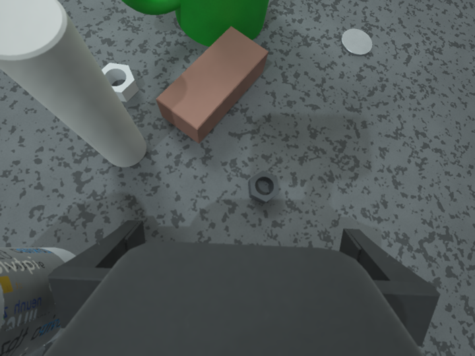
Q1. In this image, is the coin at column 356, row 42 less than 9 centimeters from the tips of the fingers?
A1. no

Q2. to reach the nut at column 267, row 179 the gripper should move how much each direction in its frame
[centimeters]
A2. 1.5 centimeters to the right, 2.3 centimeters up and 2.5 centimeters forward.

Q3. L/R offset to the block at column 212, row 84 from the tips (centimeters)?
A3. I'd say 1.8 centimeters to the left.

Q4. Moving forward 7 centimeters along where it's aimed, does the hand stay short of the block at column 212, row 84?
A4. no

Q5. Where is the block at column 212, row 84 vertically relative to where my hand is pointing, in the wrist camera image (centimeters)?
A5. 7.6 centimeters up in the wrist view.

